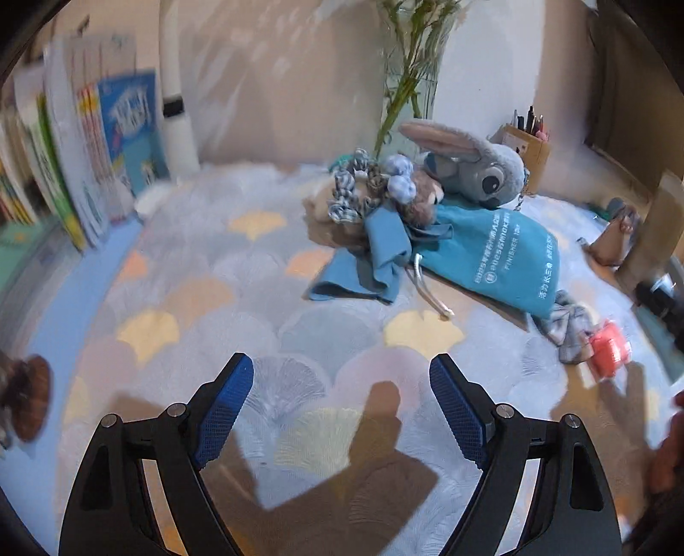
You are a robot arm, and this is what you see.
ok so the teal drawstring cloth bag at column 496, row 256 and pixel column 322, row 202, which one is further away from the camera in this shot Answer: pixel column 322, row 202
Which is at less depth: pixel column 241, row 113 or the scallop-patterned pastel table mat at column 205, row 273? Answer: the scallop-patterned pastel table mat at column 205, row 273
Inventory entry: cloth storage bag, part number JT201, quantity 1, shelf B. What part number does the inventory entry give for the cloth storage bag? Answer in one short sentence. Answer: The part number is JT201.
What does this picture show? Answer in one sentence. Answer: An open two-finger gripper faces a table with a pastel scallop-patterned cover, on which sit a grey plush toy, a teal cloth bag, some scrunchie-like items and a vase of stems, with books standing on the left.
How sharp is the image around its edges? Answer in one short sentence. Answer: The image looks soft and blurry towards the left and right edges.
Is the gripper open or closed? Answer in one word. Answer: Open
